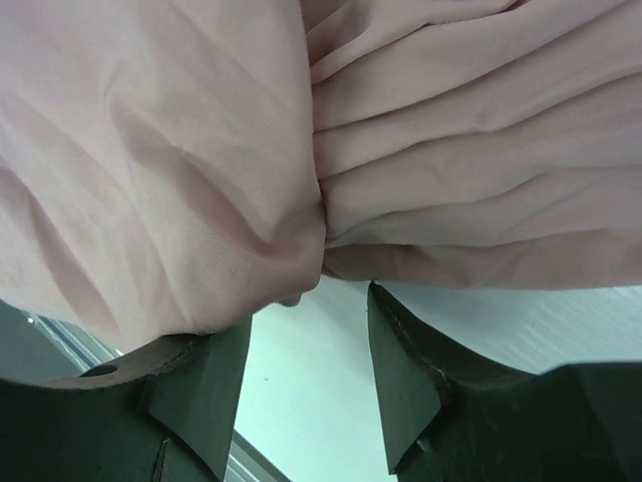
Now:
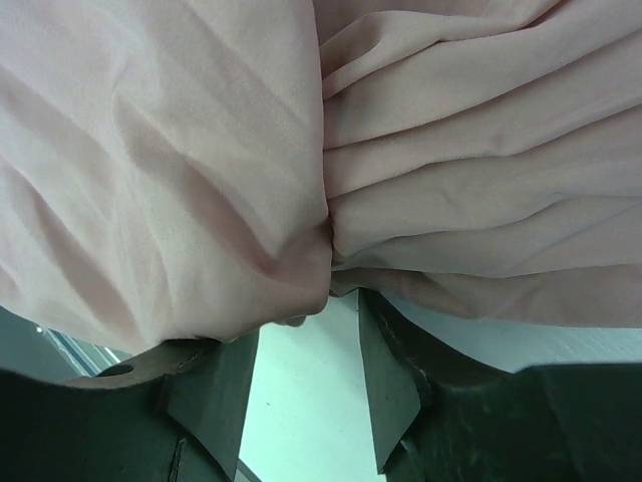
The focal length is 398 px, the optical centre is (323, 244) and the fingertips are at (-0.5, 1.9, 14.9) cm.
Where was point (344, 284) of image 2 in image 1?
[338, 261]
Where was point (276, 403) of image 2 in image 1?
[274, 377]
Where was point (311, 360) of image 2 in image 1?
[308, 337]
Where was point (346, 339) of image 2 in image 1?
[343, 316]
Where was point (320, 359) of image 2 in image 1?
[317, 335]
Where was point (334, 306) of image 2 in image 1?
[329, 282]
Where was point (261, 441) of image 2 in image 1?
[259, 415]
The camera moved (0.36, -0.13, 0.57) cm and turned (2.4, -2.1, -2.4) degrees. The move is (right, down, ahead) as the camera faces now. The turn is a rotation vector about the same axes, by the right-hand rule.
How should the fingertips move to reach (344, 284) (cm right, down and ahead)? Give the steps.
Same point in image 1: (338, 261)
Lens distortion: small
With the camera's turn undone = (338, 261) rotated by (-2.4, 2.1, 2.4) degrees = (352, 279)
Disparity in x = 352 - 344 = 8 px, too small to triangulate
Estimated depth ≈ 13.9 cm
Right of the camera = (x - centre x) · depth / focal length = (344 - 323) · 13.9 / 398 = 0.7 cm
Down from the camera = (y - centre y) · depth / focal length = (284 - 244) · 13.9 / 398 = 1.4 cm
Offset = (right, down, depth) - fingertips = (0.7, 1.4, 13.9) - (-0.5, 1.9, 14.9) = (1.2, -0.5, -1.0) cm
Between the fingers? maybe
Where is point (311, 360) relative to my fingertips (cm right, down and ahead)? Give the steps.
Same point in image 1: (308, 337)
Lens distortion: small
With the camera's turn undone = (308, 337) rotated by (-2.4, 2.1, 2.4) degrees = (318, 354)
Disparity in x = 318 - 311 = 7 px, too small to triangulate
Estimated depth ≈ 17.8 cm
Right of the camera = (x - centre x) · depth / focal length = (311 - 323) · 17.8 / 398 = -0.5 cm
Down from the camera = (y - centre y) · depth / focal length = (360 - 244) · 17.8 / 398 = 5.2 cm
Offset = (right, down, depth) - fingertips = (-0.5, 5.2, 17.8) - (-0.5, 1.9, 14.9) = (0.0, 3.3, 2.9) cm
Between the fingers? no
